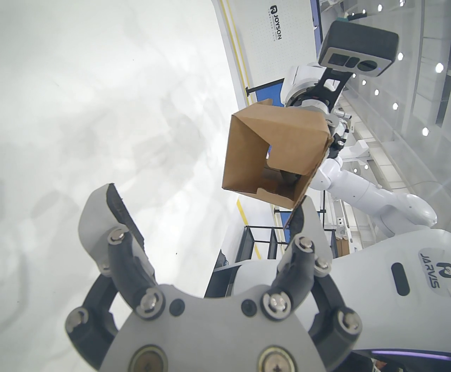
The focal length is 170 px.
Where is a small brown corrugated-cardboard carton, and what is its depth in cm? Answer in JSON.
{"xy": [298, 136], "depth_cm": 12.8}
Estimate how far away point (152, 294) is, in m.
0.056
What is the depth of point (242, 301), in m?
0.058
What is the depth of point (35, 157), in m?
0.141
